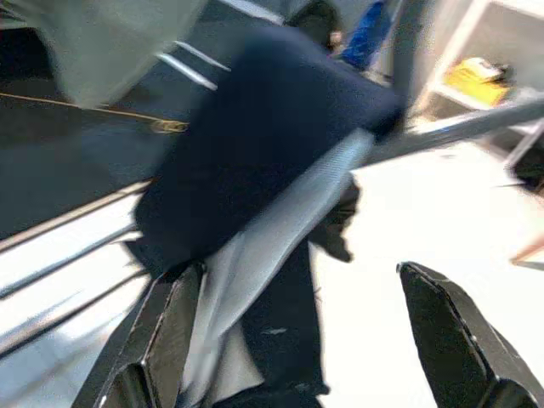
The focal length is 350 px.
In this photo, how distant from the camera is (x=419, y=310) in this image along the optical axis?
9.6cm

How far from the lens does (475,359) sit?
0.237 feet

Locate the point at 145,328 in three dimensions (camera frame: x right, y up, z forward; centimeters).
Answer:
(-2.8, -2.7, 7.4)

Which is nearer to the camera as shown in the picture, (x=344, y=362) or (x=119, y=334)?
(x=119, y=334)

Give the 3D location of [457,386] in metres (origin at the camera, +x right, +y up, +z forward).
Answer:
(0.040, -0.040, 0.075)

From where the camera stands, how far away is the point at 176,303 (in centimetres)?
8.3

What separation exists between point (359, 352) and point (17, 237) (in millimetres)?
905

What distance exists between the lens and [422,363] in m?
0.087

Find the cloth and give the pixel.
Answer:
[272, 144]

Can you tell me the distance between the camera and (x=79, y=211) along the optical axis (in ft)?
3.065

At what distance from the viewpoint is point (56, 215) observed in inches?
36.07

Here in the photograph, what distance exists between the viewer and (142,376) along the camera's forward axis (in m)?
0.067

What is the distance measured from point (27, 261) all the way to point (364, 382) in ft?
2.809

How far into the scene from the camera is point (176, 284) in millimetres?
86

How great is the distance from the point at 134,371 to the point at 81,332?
2.718 feet
